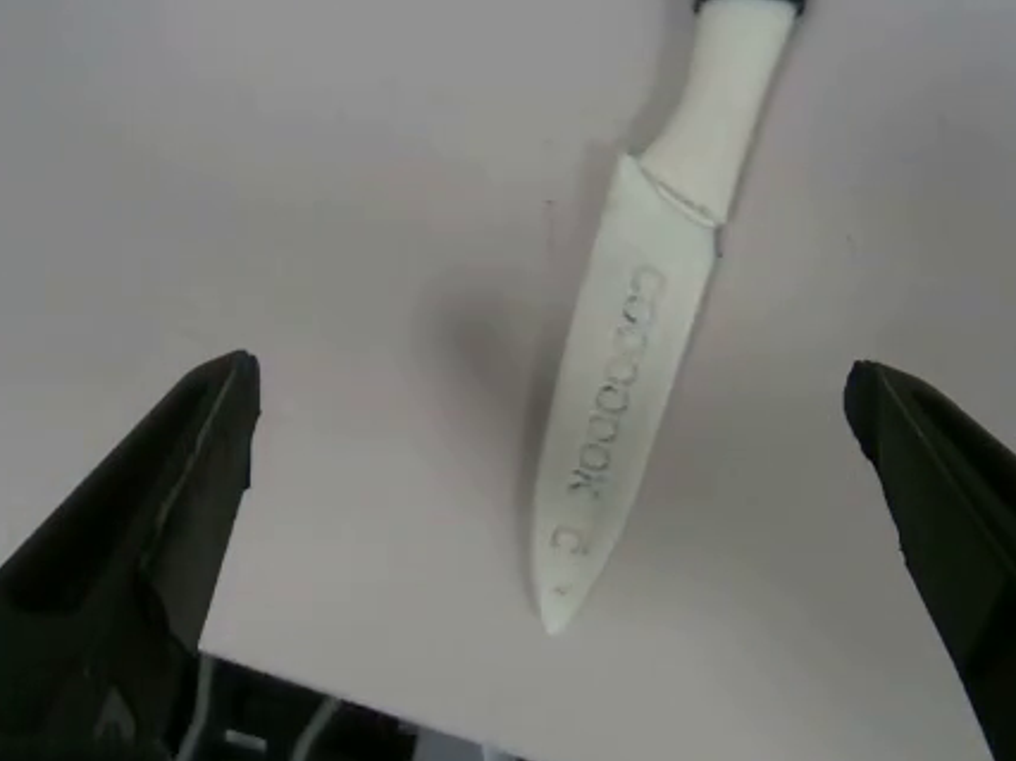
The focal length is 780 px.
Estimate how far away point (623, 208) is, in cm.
20.2
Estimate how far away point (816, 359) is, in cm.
21.0
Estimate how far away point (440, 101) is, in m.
0.208
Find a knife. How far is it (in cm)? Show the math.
Pixel: (676, 184)
Endpoints: (588, 271), (698, 309)
Span in the image = sqrt((698 - 588)**2 + (309 - 271)**2) = 116 px
Actual span ~ 3.1 cm
Distance from the camera = focal length * actual span / span in the image = 780 * 3.1 / 116 = 20.8 cm
